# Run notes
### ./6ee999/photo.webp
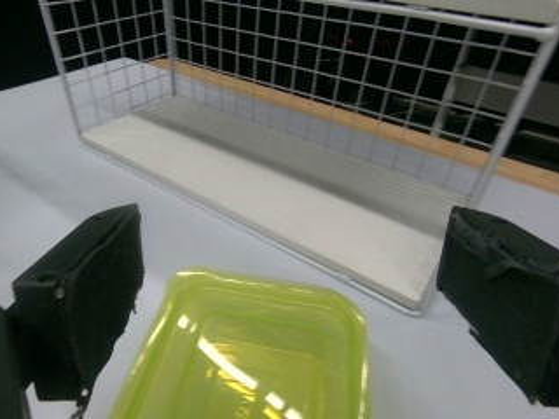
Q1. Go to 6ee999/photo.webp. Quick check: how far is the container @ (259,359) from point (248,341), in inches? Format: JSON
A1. {"result_in": 0.5}

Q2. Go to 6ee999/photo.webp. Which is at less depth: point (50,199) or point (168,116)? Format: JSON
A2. {"result": "point (50,199)"}

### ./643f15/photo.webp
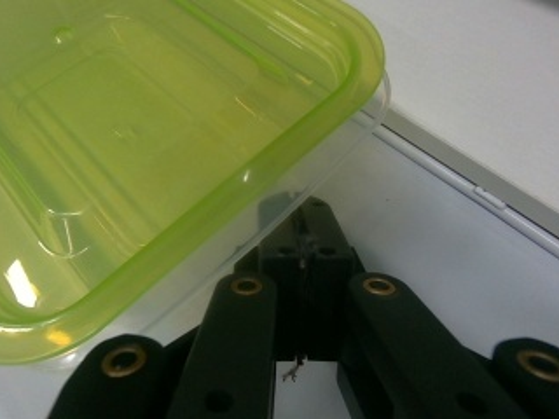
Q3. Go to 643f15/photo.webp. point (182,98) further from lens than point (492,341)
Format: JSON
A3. {"result": true}

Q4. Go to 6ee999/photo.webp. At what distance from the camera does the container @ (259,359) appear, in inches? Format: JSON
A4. {"result_in": 9.4}

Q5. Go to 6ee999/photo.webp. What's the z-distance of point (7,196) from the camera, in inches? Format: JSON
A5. {"result_in": 13.5}

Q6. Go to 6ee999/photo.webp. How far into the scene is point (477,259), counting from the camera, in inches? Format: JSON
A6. {"result_in": 3.2}

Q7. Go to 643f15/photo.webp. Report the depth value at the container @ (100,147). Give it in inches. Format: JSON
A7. {"result_in": 5.2}

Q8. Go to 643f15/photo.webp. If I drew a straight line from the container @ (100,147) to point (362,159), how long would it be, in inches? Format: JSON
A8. {"result_in": 3.7}

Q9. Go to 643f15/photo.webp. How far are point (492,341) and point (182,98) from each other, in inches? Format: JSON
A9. {"result_in": 5.2}

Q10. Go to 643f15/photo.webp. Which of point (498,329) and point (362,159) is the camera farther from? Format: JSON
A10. {"result": "point (362,159)"}

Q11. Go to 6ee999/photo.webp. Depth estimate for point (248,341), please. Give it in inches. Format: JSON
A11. {"result_in": 9.7}

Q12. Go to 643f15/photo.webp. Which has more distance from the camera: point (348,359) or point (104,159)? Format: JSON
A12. {"result": "point (104,159)"}

